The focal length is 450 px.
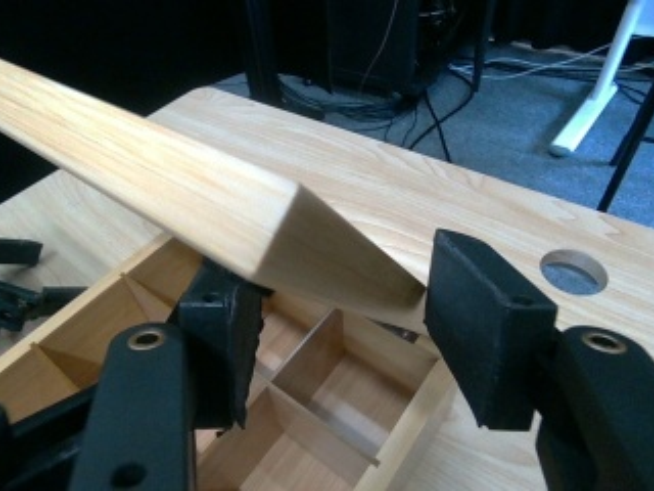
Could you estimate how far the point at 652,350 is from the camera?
0.324m

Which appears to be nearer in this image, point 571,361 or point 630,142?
point 571,361

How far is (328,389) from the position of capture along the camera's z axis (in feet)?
1.017

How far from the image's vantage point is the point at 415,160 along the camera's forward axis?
1.632 ft

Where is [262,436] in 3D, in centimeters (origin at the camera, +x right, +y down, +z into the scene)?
(-3.9, 11.5, 26.5)

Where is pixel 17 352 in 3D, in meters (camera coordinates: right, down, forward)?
(-0.195, 0.068, 0.267)

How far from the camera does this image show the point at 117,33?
1.010 meters

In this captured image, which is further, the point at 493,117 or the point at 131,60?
the point at 493,117

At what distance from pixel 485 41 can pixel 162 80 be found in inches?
43.47

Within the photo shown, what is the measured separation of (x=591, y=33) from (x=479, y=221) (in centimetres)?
179.7

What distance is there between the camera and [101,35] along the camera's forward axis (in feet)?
3.204

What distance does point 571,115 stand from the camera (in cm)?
158.7

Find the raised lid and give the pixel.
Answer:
(176,193)

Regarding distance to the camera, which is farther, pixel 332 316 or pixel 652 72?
pixel 652 72

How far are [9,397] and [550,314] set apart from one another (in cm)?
31.9

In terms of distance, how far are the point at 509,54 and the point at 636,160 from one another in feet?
2.548

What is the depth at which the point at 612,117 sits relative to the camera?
1.561m

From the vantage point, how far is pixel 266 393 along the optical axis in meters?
0.245
